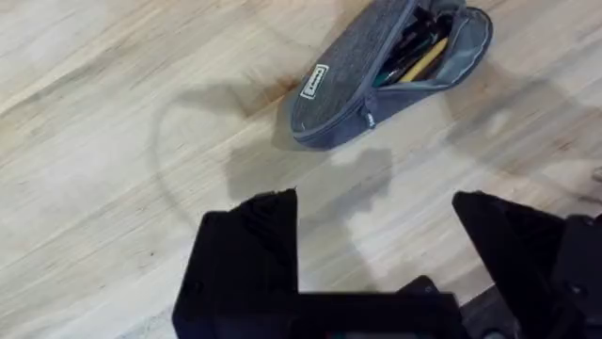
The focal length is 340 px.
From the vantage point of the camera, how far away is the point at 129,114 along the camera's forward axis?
37.8 cm

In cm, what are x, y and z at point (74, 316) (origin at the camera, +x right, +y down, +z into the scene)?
(-26.1, 16.8, 39.9)

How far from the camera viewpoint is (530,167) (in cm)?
44.6

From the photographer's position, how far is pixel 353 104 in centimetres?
31.4

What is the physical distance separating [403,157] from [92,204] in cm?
36.8

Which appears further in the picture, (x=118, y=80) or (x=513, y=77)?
(x=513, y=77)

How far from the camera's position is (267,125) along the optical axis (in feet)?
1.30

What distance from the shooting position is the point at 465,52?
36.2cm

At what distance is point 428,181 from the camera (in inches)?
16.99

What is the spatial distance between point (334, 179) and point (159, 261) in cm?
22.9

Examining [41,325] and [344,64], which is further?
[41,325]

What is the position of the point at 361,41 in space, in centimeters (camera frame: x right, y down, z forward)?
(6.2, -12.7, 33.3)

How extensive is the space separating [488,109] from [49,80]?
19.96 inches

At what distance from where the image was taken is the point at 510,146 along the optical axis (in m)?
0.44

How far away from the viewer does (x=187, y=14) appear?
0.37 metres

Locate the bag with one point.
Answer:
(376, 80)

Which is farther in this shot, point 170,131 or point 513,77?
point 513,77

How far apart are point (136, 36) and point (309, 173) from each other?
0.24 meters
